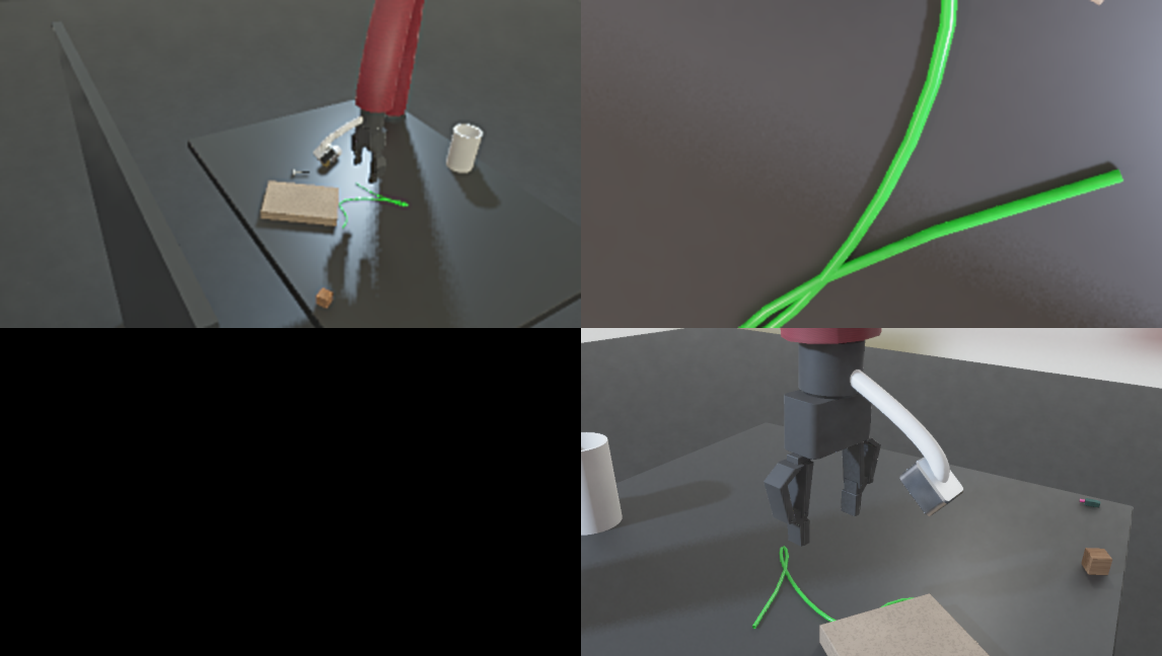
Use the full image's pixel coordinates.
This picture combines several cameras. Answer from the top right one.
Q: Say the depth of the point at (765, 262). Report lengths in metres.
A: about 0.219 m
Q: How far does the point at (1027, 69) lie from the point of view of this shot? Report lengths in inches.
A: about 6.9 in
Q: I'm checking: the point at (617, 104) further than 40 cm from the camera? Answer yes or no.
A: no
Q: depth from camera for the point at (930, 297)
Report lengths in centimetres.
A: about 22.9 cm
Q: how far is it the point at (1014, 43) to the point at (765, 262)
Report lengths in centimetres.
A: about 10.4 cm
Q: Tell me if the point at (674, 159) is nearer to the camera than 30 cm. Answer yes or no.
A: yes
